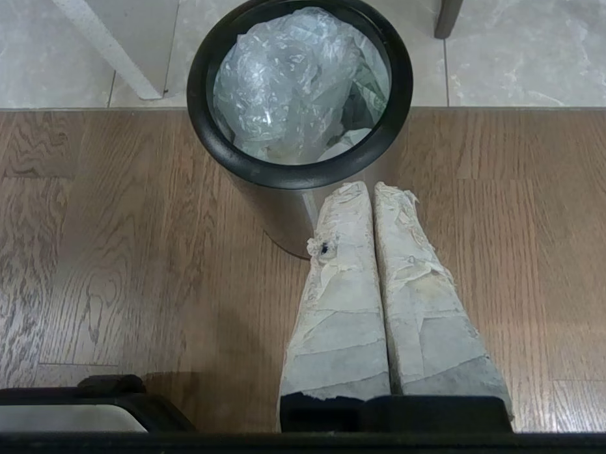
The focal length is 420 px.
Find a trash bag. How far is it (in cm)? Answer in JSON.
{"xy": [303, 75], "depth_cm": 38.7}
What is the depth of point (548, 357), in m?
0.62
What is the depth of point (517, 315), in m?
0.64
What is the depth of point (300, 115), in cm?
38.8
